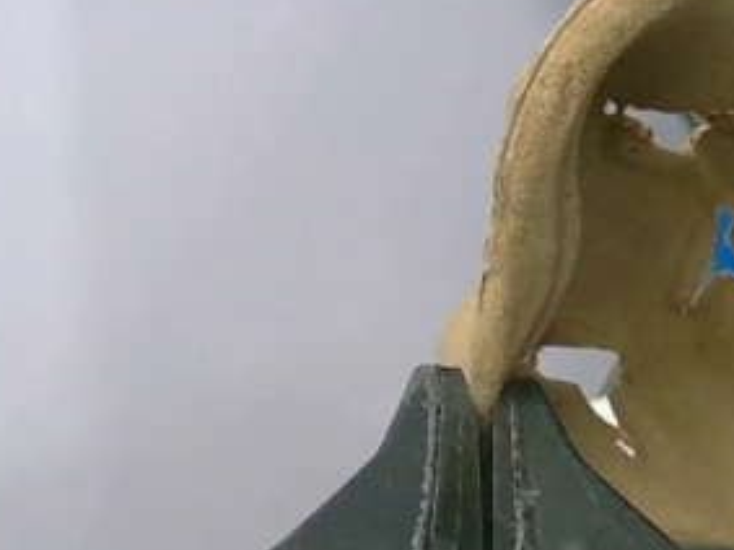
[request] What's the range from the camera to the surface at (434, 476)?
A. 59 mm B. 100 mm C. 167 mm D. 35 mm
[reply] B.
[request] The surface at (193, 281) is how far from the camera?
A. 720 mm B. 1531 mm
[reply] A.
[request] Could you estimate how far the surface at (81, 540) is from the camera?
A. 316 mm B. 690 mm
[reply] B.
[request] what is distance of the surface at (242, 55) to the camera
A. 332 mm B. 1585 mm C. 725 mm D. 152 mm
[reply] C.
